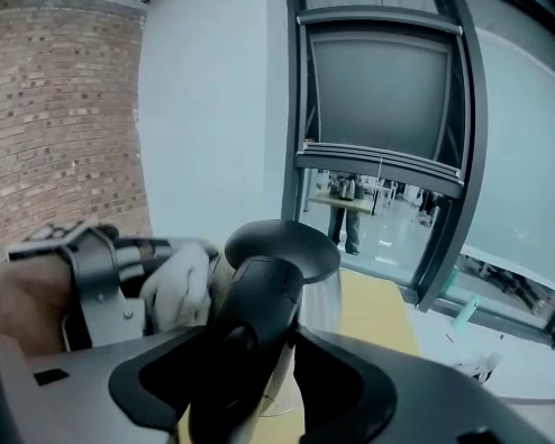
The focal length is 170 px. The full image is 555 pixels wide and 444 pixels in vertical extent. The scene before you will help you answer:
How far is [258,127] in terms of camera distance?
26.58 inches

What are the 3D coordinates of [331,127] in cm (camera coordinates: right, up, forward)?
(35.5, 59.7, 103.4)

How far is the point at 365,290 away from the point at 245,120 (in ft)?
2.495

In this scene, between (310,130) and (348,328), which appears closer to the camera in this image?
(348,328)

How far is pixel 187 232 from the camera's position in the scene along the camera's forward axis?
1.054 meters

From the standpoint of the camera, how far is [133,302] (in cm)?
8.0

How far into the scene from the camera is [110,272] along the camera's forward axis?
77mm

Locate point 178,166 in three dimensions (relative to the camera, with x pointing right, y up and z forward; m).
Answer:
(-0.597, 0.358, 0.928)

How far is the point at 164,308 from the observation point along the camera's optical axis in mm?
90

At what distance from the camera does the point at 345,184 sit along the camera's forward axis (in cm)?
170.5

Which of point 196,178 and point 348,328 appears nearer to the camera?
point 348,328

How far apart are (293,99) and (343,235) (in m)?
1.508

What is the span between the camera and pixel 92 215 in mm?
795

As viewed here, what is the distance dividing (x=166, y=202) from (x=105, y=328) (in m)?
1.250

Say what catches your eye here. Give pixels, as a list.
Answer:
- lid (280, 247)

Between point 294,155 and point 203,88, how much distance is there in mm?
589

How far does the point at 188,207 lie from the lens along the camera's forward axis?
3.226 ft

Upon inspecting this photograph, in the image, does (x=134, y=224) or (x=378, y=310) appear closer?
(x=378, y=310)
